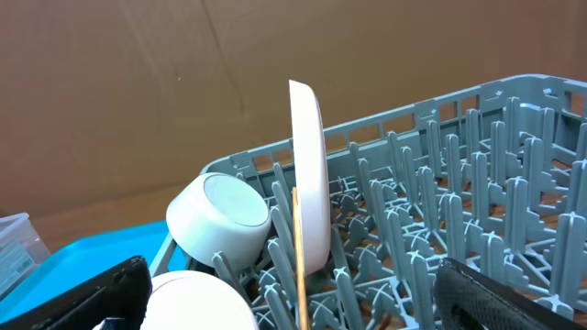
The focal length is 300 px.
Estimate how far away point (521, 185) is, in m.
0.23
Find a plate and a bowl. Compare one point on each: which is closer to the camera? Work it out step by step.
Plate: pixel (307, 174), depth ~ 19.5 cm
Bowl: pixel (220, 220), depth ~ 29.4 cm
Depths: 19.5 < 29.4
Closer: plate
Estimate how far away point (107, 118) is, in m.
0.65
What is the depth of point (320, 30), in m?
0.53
